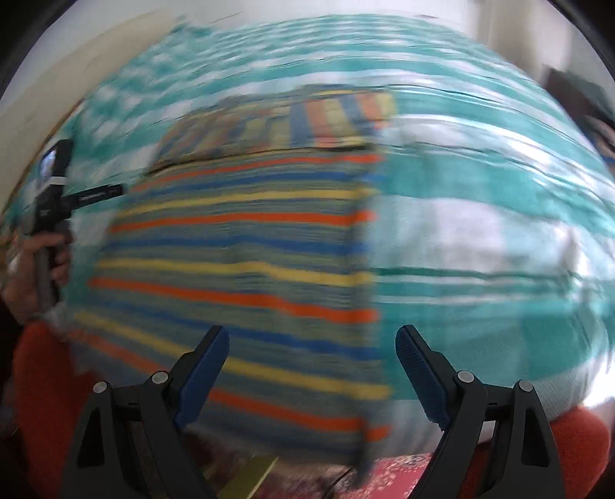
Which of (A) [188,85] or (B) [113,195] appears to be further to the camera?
(A) [188,85]

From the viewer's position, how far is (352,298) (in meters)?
0.167

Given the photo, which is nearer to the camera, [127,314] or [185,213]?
[127,314]

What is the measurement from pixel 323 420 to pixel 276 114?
1.267 feet

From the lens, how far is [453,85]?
0.289 meters

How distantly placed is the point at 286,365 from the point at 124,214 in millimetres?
318

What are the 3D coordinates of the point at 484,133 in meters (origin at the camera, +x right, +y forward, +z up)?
(0.246, 0.230, 0.185)

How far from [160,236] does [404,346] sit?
262 millimetres

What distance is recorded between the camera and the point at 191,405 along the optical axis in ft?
0.204

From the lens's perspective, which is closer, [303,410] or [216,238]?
[303,410]

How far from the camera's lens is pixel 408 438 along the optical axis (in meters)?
0.116

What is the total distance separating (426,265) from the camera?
17.1 centimetres

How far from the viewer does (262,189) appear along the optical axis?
0.761ft

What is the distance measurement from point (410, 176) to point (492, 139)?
6.99 inches

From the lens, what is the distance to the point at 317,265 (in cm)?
18.3

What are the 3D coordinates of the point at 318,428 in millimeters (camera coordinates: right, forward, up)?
(5, 126, -106)

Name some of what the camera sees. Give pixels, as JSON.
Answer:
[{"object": "orange-red rug", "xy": [46, 384]}]

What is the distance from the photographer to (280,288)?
0.179m
